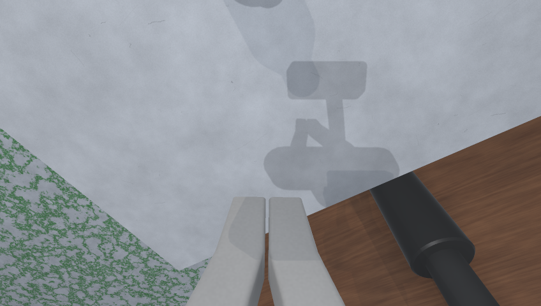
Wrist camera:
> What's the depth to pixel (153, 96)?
26.8 cm
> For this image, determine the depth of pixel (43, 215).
142.6 cm
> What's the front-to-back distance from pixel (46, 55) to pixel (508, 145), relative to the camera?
26.2 cm
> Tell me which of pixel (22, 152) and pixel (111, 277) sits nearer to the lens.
pixel (22, 152)
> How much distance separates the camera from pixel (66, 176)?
31.6 cm
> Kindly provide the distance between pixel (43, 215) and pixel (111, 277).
57.8 cm
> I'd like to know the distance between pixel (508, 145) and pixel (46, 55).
71.3 cm
